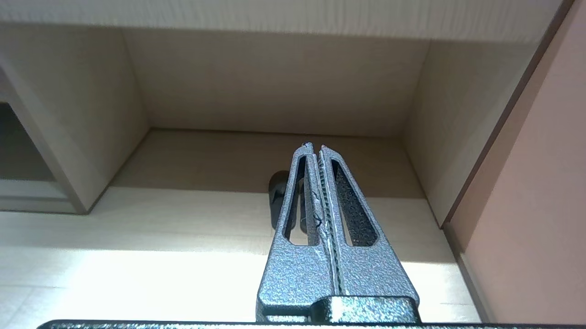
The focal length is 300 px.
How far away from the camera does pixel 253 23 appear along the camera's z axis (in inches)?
22.89

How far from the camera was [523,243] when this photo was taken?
63.6 cm

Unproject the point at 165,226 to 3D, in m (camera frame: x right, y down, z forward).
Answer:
(-0.414, 0.200, 0.944)

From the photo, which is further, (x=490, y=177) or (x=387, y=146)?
(x=387, y=146)

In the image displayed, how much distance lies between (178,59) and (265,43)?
35.4 centimetres

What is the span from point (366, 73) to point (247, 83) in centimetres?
48.1

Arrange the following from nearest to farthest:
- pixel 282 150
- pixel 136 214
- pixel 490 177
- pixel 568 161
pixel 568 161 < pixel 490 177 < pixel 136 214 < pixel 282 150

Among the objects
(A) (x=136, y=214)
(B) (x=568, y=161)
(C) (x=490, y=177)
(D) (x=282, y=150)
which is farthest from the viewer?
(D) (x=282, y=150)

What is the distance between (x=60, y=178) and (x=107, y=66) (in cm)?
41.7

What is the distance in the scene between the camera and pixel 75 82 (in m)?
0.877

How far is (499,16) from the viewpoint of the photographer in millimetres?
559

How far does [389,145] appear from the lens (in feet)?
4.297

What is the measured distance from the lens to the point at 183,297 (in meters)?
0.773

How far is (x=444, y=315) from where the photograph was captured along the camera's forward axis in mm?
730

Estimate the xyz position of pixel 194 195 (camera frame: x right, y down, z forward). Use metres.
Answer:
(-0.354, 0.111, 1.048)

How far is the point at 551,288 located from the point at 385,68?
86.5 cm

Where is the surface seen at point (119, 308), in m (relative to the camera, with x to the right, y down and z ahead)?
(-0.445, 0.368, 0.747)

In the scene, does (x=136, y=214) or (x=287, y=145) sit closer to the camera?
(x=136, y=214)

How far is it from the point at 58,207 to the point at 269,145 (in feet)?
2.524

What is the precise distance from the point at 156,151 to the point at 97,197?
0.297 metres

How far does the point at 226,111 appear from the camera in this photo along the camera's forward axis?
1299mm

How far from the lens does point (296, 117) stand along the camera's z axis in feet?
4.278

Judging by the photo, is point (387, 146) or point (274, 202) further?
point (387, 146)
